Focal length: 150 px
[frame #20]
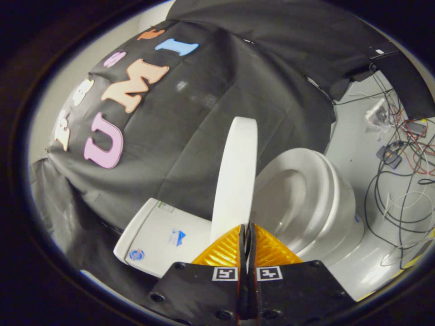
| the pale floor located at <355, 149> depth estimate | 47.4 cm |
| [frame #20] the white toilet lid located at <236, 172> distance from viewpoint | 15.3 cm |
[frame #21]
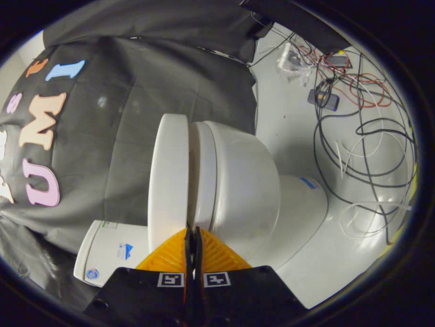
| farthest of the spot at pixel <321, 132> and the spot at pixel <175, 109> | The spot at pixel <175, 109> |
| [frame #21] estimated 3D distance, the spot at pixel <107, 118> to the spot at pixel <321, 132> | 86.7 cm |
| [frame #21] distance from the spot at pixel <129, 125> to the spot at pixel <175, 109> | 23.6 cm |
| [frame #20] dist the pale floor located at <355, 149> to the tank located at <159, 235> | 87.9 cm |
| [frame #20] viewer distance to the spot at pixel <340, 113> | 67.6 cm |
